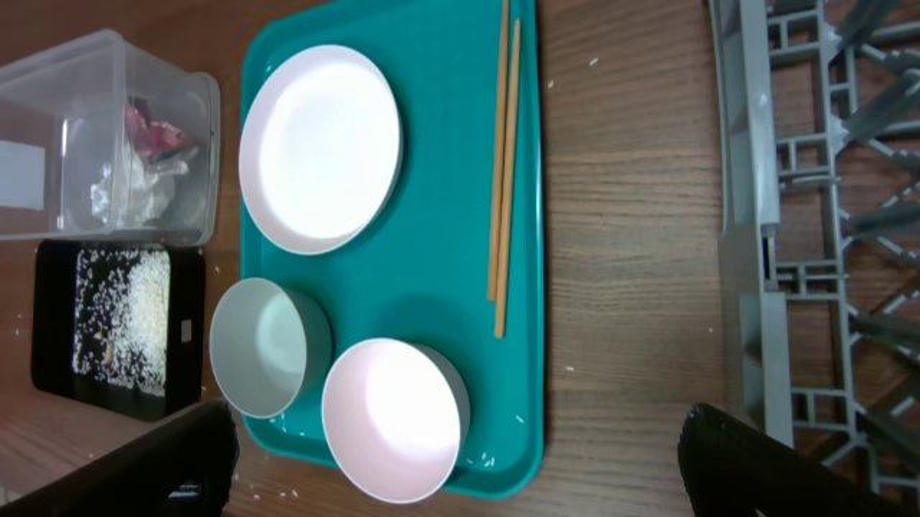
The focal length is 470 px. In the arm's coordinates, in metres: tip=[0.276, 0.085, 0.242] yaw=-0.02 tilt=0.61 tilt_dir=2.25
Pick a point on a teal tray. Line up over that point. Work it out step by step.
Teal tray: at (397, 286)
Spot straight below the gripper: (606, 315)
Gap right in the picture ≈ -0.169 m
Gap up in the picture ≈ 0.018 m
Picture right, in the arm's axes = (cos(yaw), sin(yaw)) = (cos(-0.02), sin(-0.02)) = (1.000, -0.020)
Picture up, in the arm's axes = (-sin(yaw), cos(yaw)) = (0.020, 1.000)
Move = gap right * picture right + gap up * picture up = -0.169 * (1.000, -0.020) + 0.018 * (0.020, 1.000) = (-0.169, 0.021) m
Goal = tip + move = (0.276, 0.085) + (-0.169, 0.021) = (0.107, 0.106) m
Length of the move = sqrt((-0.169)^2 + 0.021^2) = 0.170 m
Lined up before moving (within 0.02 m)? 0.170 >= 0.02, so no
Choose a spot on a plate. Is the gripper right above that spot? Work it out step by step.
Plate: at (321, 145)
Spot straight below the gripper: (606, 315)
Gap right in the picture ≈ -0.251 m
Gap up in the picture ≈ 0.146 m
Picture right, in the arm's axes = (cos(yaw), sin(yaw)) = (cos(-0.02), sin(-0.02)) = (1.000, -0.020)
Picture up, in the arm's axes = (-sin(yaw), cos(yaw)) = (0.020, 1.000)
Move = gap right * picture right + gap up * picture up = -0.251 * (1.000, -0.020) + 0.146 * (0.020, 1.000) = (-0.248, 0.151) m
Goal = tip + move = (0.276, 0.085) + (-0.248, 0.151) = (0.028, 0.236) m
Length of the move = sqrt((-0.248)^2 + 0.151^2) = 0.290 m
Lined up (within 0.02 m)? 0.290 >= 0.02, so no
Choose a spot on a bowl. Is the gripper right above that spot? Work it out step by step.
Bowl: at (269, 323)
Spot straight below the gripper: (606, 315)
Gap right in the picture ≈ -0.313 m
Gap up in the picture ≈ -0.021 m
Picture right, in the arm's axes = (cos(yaw), sin(yaw)) = (cos(-0.02), sin(-0.02)) = (1.000, -0.020)
Picture up, in the arm's axes = (-sin(yaw), cos(yaw)) = (0.020, 1.000)
Move = gap right * picture right + gap up * picture up = -0.313 * (1.000, -0.020) + (-0.021) * (0.020, 1.000) = (-0.313, -0.015) m
Goal = tip + move = (0.276, 0.085) + (-0.313, -0.015) = (-0.037, 0.070) m
Length of the move = sqrt((-0.313)^2 + (-0.015)^2) = 0.313 m
Lined up (within 0.02 m)? 0.313 >= 0.02, so no
